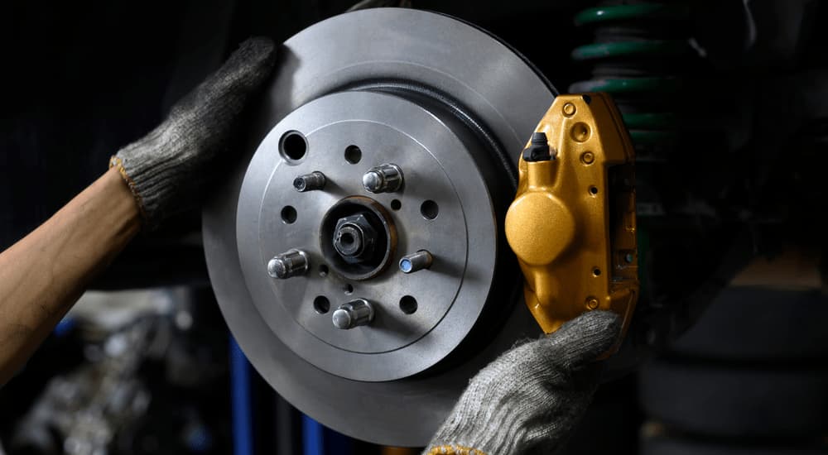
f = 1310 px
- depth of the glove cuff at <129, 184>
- 1.051m
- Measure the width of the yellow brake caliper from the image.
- 0.087m
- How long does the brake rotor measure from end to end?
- 0.317m
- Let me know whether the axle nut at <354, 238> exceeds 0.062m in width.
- no
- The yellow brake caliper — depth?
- 0.900m
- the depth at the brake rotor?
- 0.941m
